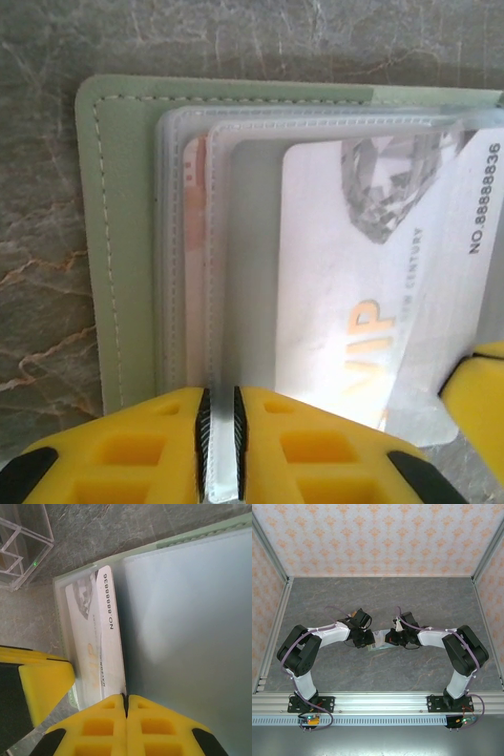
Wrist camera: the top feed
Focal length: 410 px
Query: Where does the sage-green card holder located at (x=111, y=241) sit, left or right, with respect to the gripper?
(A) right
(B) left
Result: B
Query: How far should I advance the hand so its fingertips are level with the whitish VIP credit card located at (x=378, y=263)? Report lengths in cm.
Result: 1.2 centimeters
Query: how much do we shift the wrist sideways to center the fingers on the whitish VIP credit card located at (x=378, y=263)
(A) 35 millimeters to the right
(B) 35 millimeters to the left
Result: A
